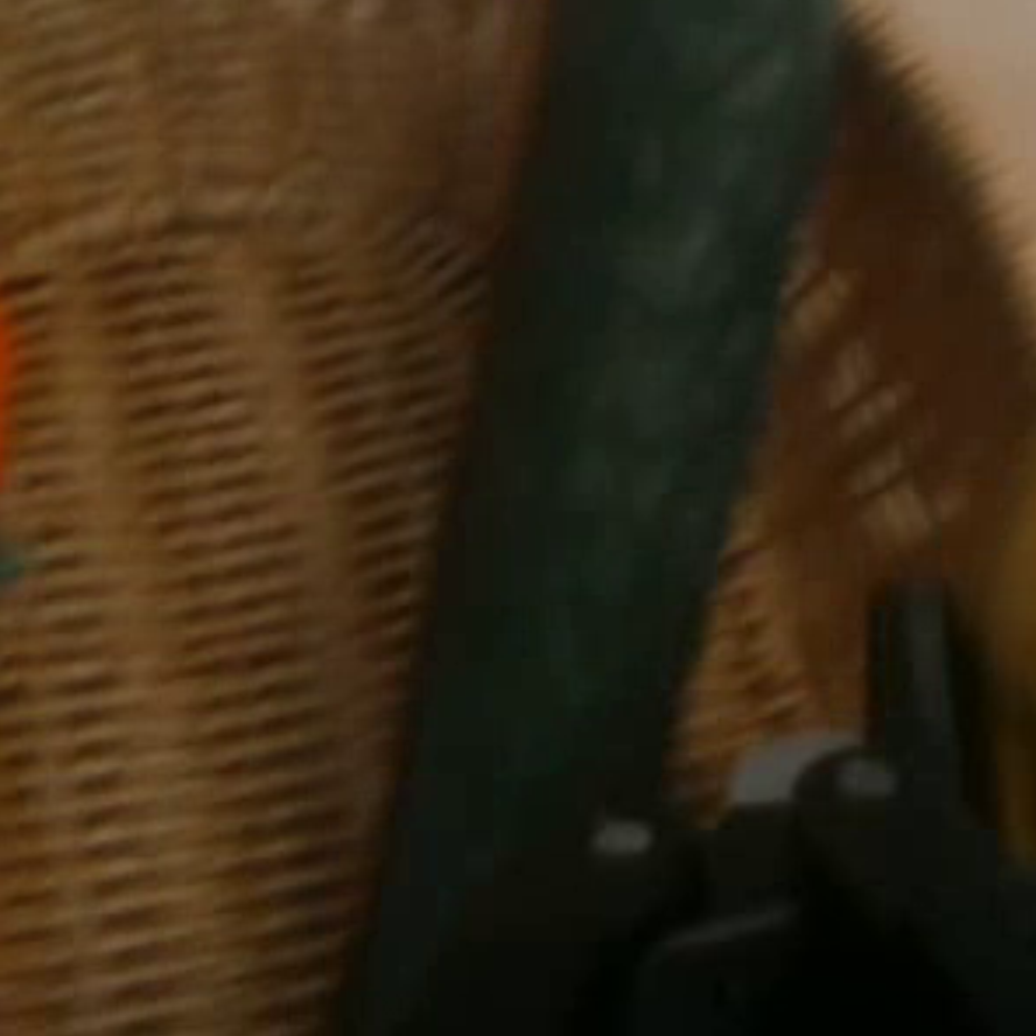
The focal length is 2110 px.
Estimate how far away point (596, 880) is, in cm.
12.9
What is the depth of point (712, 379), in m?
0.270
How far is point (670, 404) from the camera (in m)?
0.267
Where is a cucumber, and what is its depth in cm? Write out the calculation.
Pixel: (684, 113)
Edges: (497, 281), (775, 337)
Span in pixels = √((775 − 497)² + (337 − 281)²) = 284 px
Physical span ≈ 3.7 cm
Distance = focal length × physical span / span in pixels = 2110 × 3.7 / 284 = 27.5 cm
